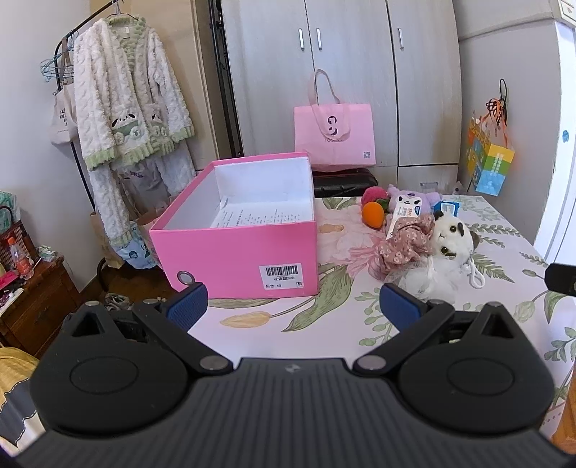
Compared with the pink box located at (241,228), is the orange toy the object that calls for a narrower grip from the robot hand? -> yes
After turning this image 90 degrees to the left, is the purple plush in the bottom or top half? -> top
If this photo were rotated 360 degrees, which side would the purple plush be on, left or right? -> right
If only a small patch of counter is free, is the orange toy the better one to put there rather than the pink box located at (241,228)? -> yes
